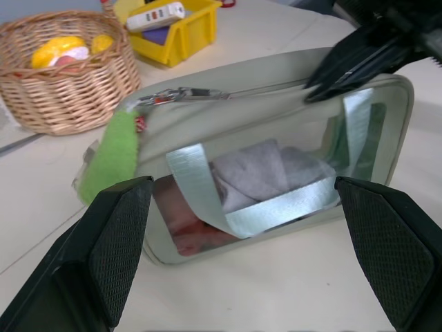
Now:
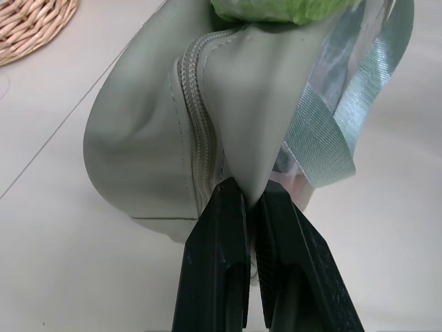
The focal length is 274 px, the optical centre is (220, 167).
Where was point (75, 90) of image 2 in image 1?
hidden
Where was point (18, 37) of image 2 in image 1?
[86, 117]
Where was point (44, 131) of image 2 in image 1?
hidden
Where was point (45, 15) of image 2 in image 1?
[110, 105]
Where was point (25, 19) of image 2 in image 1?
[95, 106]
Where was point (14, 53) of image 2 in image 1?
[77, 129]
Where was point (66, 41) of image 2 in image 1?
hidden
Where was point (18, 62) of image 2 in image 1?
[76, 134]
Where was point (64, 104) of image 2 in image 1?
hidden
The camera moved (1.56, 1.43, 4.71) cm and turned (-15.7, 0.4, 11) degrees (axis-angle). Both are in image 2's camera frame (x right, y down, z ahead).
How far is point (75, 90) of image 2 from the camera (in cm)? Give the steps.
In image 1: hidden, so can't triangulate
Depth by eye ≈ 28.9 cm
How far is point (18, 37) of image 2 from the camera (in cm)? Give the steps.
In image 1: (86, 117)
Lens distortion: small
Corrected for the turn = (86, 117) rotated by (15.7, -0.4, -11) degrees = (58, 64)
Shift in x = 58 − 18 = 40 px
Pixels from centre = 58 − 220 = -162 px
Depth = (focal length × move right − pixels from centre × move ahead) / shift = (274 × 1.56 − (-162) × 4.71) / 40 = (427.44 − (-763.02)) / 40 = 1190.46 / 40 = 29.8 cm
